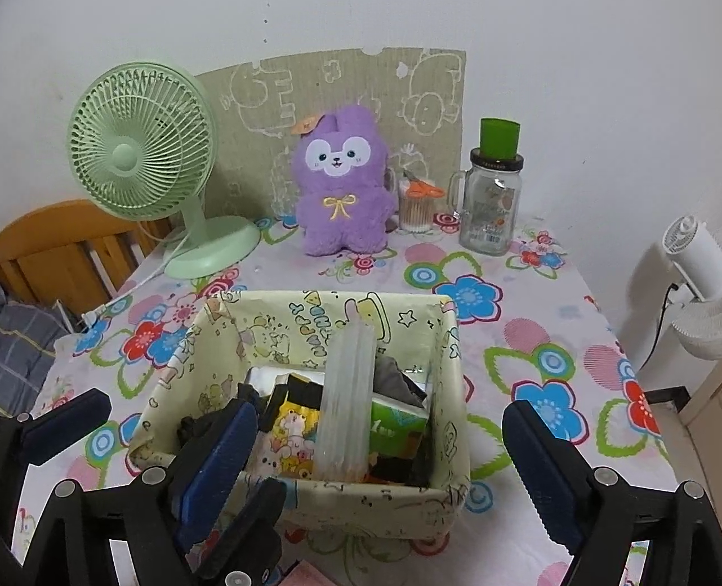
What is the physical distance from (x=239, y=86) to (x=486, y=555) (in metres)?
0.654

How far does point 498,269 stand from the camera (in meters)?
0.434

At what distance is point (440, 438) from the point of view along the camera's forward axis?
0.183m

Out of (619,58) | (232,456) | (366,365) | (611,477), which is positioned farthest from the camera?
(619,58)

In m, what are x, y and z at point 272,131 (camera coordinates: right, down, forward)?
(-0.146, -0.265, 0.513)

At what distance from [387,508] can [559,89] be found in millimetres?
594

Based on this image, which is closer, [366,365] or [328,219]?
[366,365]

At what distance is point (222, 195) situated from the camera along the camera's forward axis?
58.6 centimetres

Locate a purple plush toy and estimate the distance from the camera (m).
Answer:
(342,189), 0.446 m

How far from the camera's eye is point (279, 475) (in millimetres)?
179

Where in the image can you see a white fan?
(720,285)

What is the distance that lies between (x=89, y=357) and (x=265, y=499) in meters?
0.421

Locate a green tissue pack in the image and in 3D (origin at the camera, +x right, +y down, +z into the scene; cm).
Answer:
(399, 426), at (2.3, 8.1, 20.0)

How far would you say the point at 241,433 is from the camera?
0.098 meters

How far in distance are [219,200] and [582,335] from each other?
2.015 ft

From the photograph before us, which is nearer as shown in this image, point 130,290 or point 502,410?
point 502,410

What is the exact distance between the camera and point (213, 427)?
0.092m

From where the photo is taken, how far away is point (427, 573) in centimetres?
17.2

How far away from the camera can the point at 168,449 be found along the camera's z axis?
0.185 metres

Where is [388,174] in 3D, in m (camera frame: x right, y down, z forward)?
(0.042, -0.186, 0.521)

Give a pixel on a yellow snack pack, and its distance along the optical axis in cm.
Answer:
[294,434], 19.5 cm

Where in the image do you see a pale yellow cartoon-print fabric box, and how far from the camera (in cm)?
(348, 508), 14.1 cm
